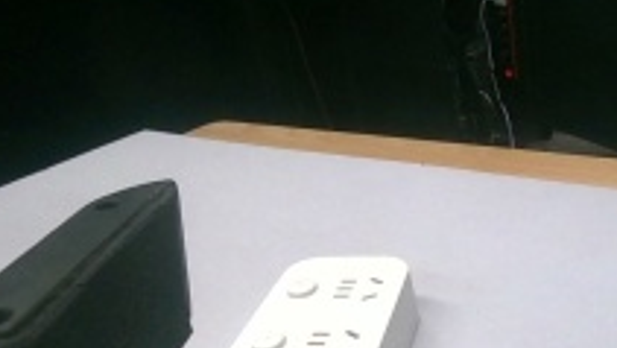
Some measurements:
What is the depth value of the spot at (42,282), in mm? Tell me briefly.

The spot at (42,282) sits 71 millimetres from the camera.

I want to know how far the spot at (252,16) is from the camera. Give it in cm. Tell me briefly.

The distance from the camera to the spot at (252,16) is 141.4 centimetres.

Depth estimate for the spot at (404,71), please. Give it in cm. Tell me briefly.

The spot at (404,71) lies at roughly 176.6 centimetres from the camera.

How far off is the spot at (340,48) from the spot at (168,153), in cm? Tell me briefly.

distance from the spot at (168,153) to the spot at (340,48) is roughly 108.9 centimetres

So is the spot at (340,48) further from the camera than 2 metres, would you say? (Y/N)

N.

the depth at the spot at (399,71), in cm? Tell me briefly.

Seen from the camera, the spot at (399,71) lies at a depth of 176.5 centimetres.

